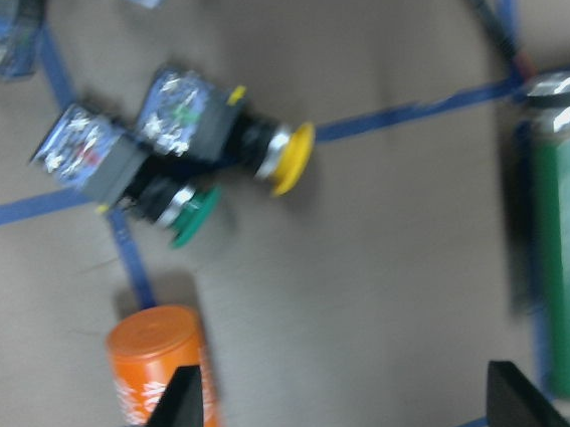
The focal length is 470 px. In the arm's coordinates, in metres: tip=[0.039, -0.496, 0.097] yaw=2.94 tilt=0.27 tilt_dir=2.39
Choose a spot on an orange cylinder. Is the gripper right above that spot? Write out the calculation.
Orange cylinder: pixel (159, 340)
Going straight down, the gripper lands at: (279, 255)
Error right in the image ~ -0.067 m
Error up in the image ~ -0.026 m
Image right, in the arm's axes = (cos(yaw), sin(yaw)) = (cos(2.94), sin(2.94)) = (-0.980, 0.200)
Image up, in the arm's axes = (-sin(yaw), cos(yaw)) = (-0.200, -0.980)
Move = error right * image right + error up * image up = -0.067 * (-0.980, 0.200) + (-0.026) * (-0.200, -0.980) = (0.071, 0.012) m
New position = tip + move = (0.039, -0.496) + (0.071, 0.012) = (0.110, -0.484) m
Length of the move = sqrt(0.071**2 + 0.012**2) = 0.072 m
Lined up (within 0.02 m)? 0.072 >= 0.02, so no
